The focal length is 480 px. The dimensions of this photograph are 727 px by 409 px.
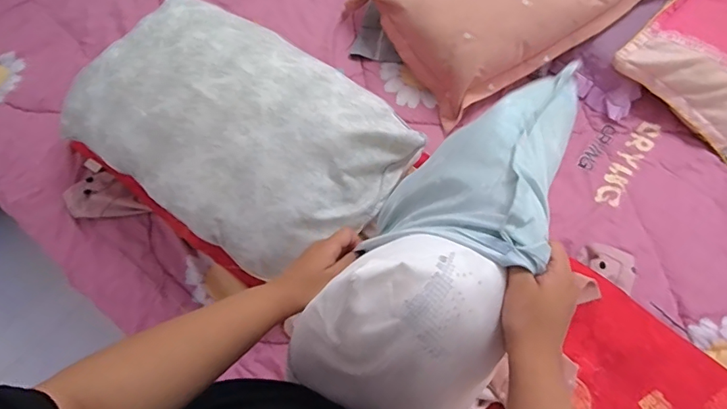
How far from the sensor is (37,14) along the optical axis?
1115mm

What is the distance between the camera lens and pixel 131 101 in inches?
29.89

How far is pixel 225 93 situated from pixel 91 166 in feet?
1.364

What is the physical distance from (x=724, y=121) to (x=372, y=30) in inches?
30.34

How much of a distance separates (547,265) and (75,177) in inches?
35.97

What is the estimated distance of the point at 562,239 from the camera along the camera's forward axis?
922mm

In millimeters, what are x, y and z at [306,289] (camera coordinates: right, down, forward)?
(-60, 89, 510)

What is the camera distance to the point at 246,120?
2.339 feet

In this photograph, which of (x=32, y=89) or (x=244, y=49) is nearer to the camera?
(x=244, y=49)

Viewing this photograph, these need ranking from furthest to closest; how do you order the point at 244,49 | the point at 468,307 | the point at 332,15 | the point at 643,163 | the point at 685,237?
the point at 332,15
the point at 643,163
the point at 685,237
the point at 244,49
the point at 468,307

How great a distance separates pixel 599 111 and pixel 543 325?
79.1cm

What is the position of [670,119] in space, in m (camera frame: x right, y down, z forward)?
(0.671, -0.186, 1.024)

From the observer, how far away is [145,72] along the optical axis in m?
0.763

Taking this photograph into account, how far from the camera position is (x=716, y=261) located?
0.857 meters

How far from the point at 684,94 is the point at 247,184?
0.880 metres

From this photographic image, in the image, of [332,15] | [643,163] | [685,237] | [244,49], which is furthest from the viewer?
[332,15]

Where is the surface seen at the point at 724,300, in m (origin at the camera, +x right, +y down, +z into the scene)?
(0.637, 0.169, 0.844)

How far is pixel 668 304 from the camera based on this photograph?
2.796ft

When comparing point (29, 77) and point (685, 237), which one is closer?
point (685, 237)

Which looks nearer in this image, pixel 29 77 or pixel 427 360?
pixel 427 360

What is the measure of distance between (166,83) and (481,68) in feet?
1.889

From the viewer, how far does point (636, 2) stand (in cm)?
98.1

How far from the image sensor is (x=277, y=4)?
1.158 meters
